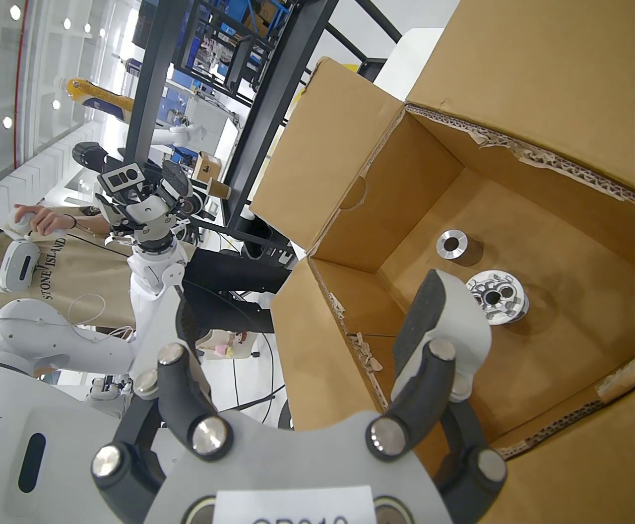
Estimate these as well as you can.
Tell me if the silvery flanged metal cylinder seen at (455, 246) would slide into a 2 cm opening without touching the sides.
no
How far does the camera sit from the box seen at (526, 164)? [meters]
0.177 m
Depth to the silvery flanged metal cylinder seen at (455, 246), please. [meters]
0.310 m
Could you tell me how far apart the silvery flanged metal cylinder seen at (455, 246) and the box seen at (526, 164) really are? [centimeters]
14.8 cm
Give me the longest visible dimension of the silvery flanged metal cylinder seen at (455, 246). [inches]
2.4 in
